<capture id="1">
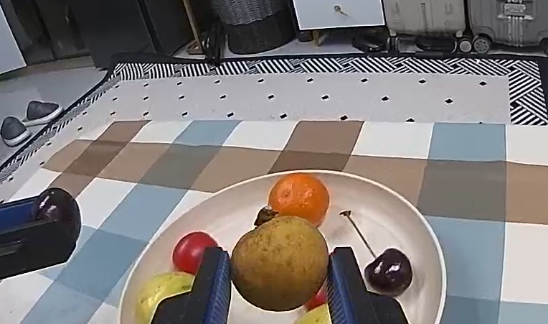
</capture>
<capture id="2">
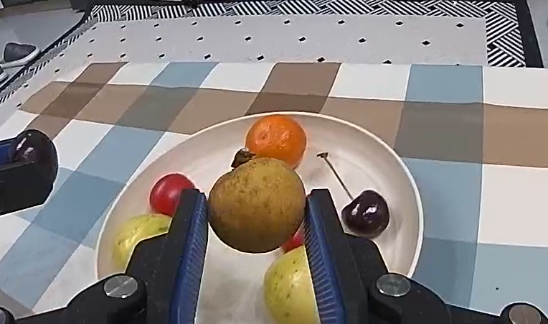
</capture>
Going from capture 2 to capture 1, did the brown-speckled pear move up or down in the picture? down
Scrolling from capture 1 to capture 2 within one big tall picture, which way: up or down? down
